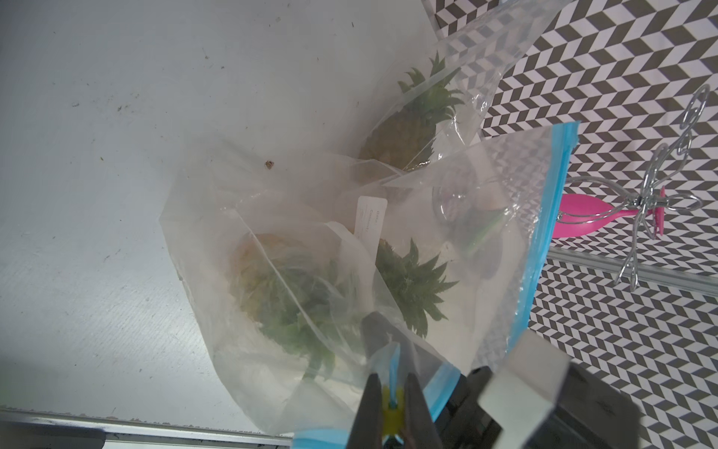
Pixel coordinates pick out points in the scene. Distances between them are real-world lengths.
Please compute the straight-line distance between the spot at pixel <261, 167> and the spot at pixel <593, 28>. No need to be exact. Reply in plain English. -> They're about 50 cm apart.
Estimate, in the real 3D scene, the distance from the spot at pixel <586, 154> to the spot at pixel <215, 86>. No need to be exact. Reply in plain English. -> 66 cm or so.
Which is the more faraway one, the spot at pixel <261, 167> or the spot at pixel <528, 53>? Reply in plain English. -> The spot at pixel <528, 53>.
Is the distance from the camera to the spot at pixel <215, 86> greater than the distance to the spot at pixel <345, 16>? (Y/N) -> N
